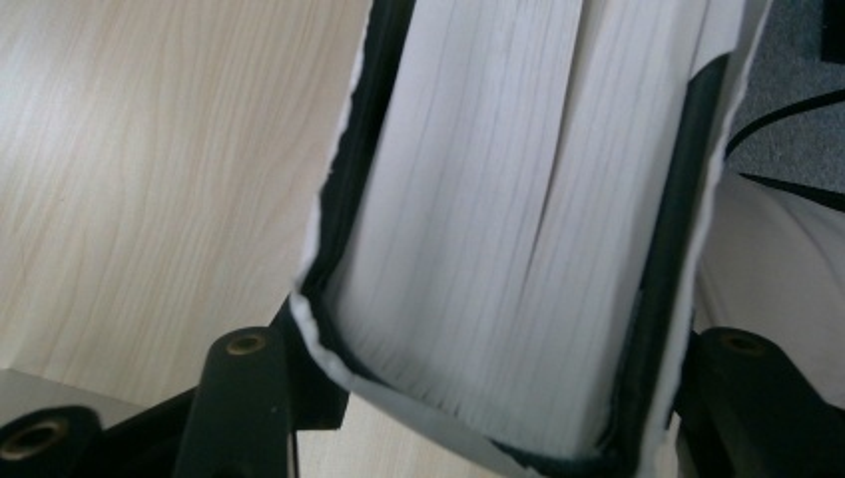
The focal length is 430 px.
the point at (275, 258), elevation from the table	0.0 centimeters
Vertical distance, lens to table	26.1 centimeters
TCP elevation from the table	14.9 centimeters
